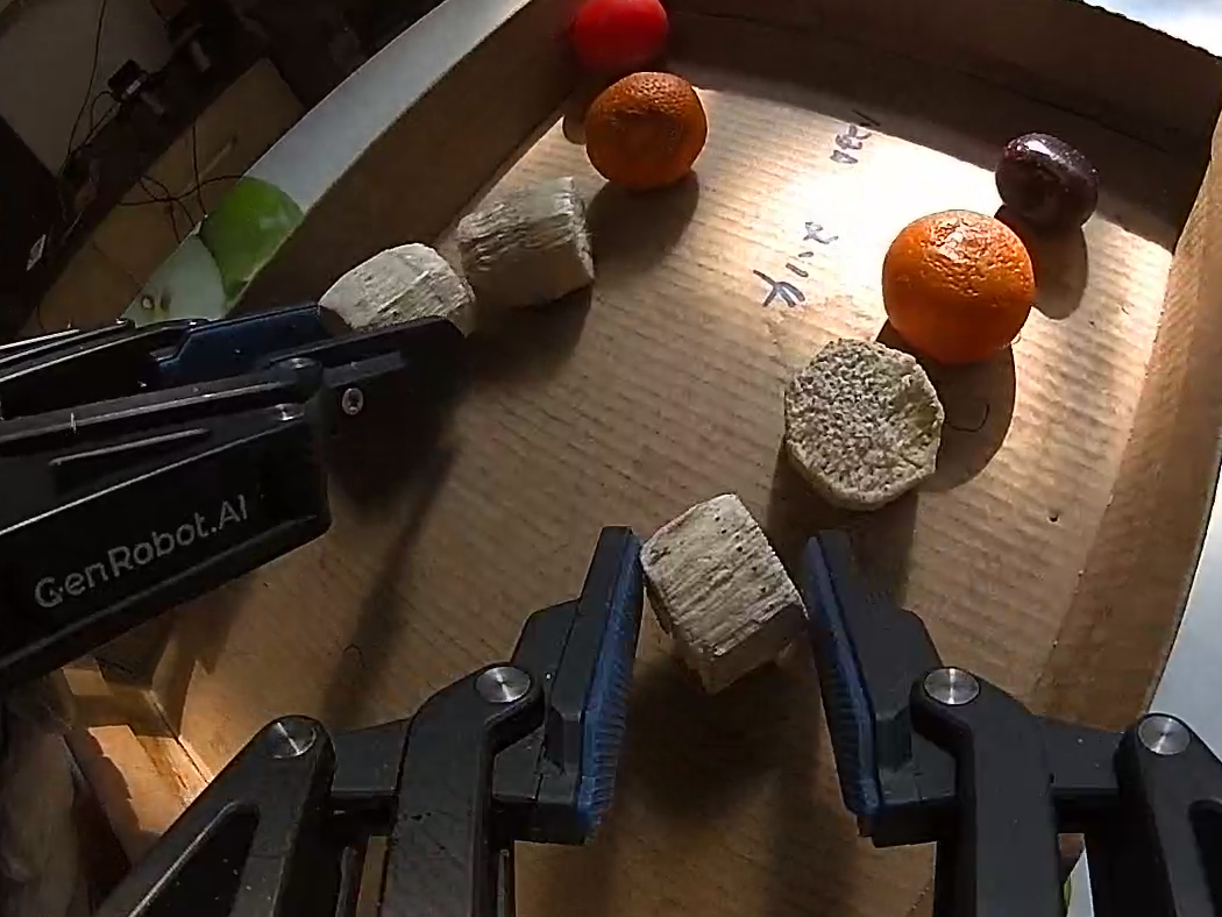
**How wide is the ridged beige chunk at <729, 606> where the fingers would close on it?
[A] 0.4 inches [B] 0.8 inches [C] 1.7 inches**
[B] 0.8 inches

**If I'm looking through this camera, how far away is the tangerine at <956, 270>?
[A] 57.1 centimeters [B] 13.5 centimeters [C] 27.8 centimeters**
[B] 13.5 centimeters

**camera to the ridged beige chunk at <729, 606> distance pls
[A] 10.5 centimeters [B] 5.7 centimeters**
[A] 10.5 centimeters

